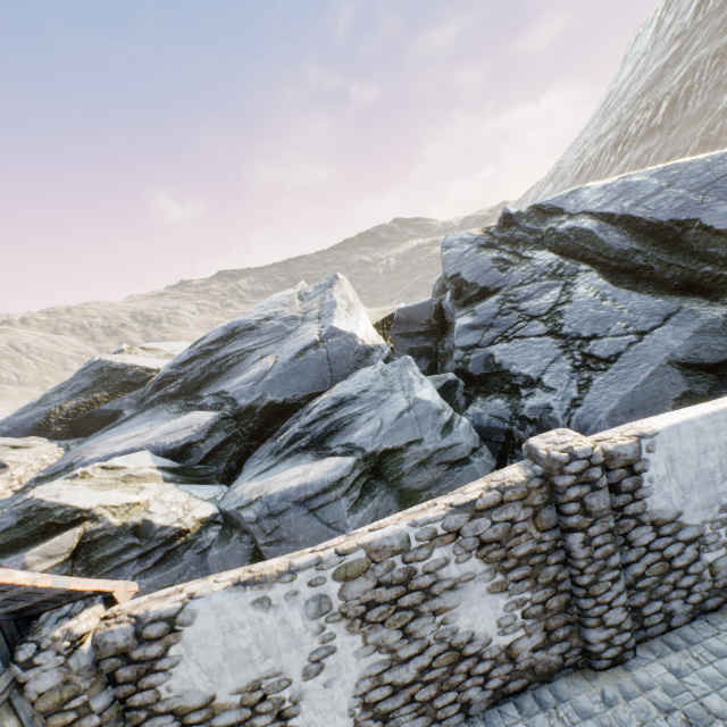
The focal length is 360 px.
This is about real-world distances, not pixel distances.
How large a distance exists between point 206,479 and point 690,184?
16.5 metres

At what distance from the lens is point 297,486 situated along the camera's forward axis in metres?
7.89

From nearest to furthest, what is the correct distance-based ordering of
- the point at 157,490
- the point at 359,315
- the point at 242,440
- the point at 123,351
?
the point at 157,490, the point at 242,440, the point at 359,315, the point at 123,351

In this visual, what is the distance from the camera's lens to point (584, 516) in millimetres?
4539

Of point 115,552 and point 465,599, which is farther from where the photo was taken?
point 115,552

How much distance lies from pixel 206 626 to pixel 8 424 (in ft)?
69.8

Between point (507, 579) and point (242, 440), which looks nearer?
point (507, 579)

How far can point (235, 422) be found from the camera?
12539mm

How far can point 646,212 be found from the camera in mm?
10219

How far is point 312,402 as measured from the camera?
12320 mm

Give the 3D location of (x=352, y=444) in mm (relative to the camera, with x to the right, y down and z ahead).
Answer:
(-258, 1943, 8695)

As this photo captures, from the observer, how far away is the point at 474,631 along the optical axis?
4.70 metres

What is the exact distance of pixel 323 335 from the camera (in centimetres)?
1390

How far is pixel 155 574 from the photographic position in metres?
8.65

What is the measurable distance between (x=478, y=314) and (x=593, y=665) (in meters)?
8.90

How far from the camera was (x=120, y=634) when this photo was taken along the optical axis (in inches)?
157

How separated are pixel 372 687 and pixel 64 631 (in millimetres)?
3585

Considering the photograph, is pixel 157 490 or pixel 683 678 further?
pixel 157 490

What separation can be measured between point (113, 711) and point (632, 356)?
1000cm

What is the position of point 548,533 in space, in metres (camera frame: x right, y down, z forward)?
(2.36, 2.17, 4.64)

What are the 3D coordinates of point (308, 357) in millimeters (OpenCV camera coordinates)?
(-2018, -229, 13312)

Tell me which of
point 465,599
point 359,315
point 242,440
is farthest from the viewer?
point 359,315

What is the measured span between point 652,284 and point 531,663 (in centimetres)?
950
